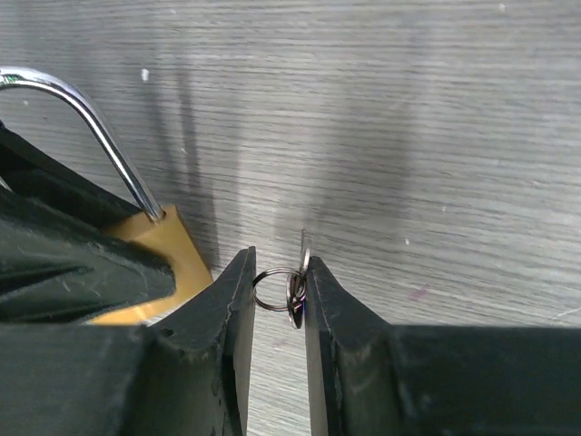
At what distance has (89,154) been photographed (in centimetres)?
20.0

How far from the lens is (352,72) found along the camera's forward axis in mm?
143

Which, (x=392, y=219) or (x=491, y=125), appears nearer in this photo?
(x=491, y=125)

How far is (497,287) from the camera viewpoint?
148 mm

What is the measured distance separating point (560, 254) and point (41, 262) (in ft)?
0.60

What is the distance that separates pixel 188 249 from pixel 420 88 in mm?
114

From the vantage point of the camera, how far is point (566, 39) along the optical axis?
0.12m

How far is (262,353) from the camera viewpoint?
0.20m

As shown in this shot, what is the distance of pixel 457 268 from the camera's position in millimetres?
151

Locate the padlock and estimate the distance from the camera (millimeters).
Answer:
[165,250], 163 millimeters

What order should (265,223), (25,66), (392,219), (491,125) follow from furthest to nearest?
1. (25,66)
2. (265,223)
3. (392,219)
4. (491,125)

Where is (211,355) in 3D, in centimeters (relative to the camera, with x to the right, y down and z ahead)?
(-1.3, 2.3, 6.6)

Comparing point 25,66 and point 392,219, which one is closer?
point 392,219

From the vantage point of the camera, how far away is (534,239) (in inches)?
5.45

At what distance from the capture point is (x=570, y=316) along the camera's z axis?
5.57 inches

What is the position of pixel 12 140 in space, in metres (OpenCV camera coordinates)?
(-0.100, -0.028, 0.140)

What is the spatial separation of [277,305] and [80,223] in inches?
3.60

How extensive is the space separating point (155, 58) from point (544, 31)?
146 mm
